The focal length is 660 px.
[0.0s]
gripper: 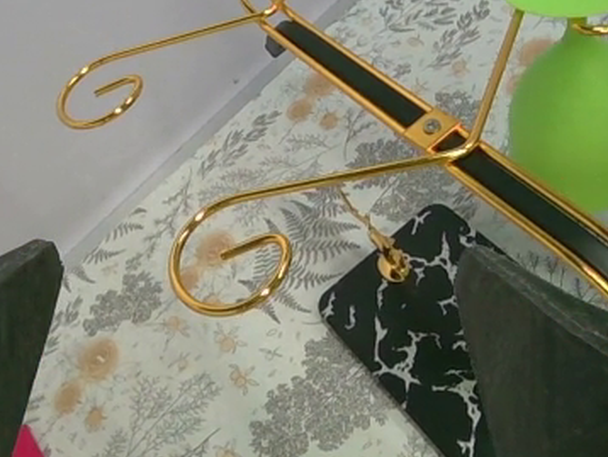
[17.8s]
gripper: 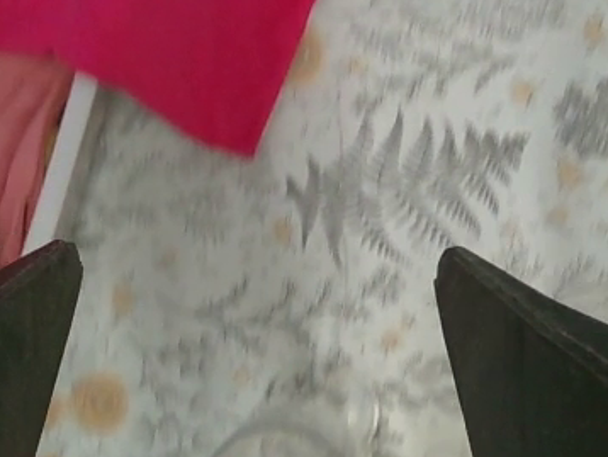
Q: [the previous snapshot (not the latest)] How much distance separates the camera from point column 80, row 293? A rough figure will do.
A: 65 cm.
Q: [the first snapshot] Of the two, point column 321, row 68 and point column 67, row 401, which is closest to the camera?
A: Point column 321, row 68.
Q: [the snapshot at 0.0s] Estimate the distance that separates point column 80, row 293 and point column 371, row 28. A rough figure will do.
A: 42 cm.
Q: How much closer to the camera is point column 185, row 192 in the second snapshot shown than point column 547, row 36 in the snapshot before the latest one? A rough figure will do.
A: 20 cm.
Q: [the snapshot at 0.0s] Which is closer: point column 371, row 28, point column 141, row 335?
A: Point column 141, row 335.
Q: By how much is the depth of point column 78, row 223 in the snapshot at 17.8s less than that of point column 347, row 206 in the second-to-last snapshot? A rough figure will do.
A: 16 cm.
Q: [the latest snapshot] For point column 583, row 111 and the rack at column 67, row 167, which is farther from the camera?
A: Point column 583, row 111.
